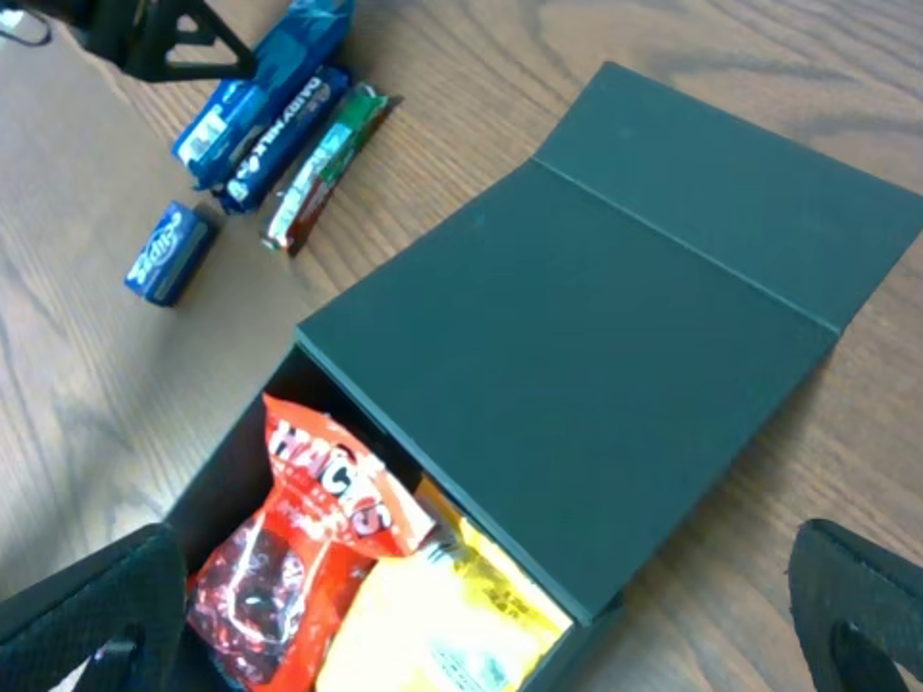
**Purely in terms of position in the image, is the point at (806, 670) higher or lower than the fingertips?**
lower

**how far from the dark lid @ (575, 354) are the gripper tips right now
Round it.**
22 cm

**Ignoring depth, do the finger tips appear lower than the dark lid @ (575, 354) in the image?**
yes

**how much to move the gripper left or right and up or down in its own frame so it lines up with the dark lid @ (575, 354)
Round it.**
right 5 cm and down 6 cm

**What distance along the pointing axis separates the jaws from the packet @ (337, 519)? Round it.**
18 cm

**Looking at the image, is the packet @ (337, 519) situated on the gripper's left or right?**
left

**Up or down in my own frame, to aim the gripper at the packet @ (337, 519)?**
down

